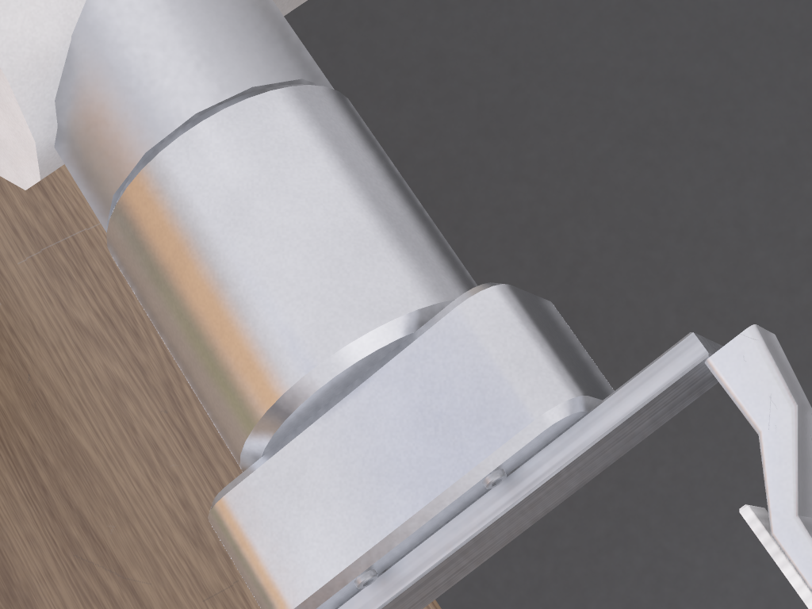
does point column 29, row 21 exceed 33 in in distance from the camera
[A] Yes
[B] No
B
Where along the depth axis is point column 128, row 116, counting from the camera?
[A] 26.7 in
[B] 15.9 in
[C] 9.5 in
B
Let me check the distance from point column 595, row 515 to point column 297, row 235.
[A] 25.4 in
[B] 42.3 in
B
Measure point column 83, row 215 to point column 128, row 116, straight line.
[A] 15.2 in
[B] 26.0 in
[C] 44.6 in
A
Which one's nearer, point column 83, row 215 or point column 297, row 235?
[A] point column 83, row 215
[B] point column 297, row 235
B
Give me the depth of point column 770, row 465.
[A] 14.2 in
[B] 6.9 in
A
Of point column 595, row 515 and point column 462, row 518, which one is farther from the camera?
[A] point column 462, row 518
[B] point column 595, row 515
B
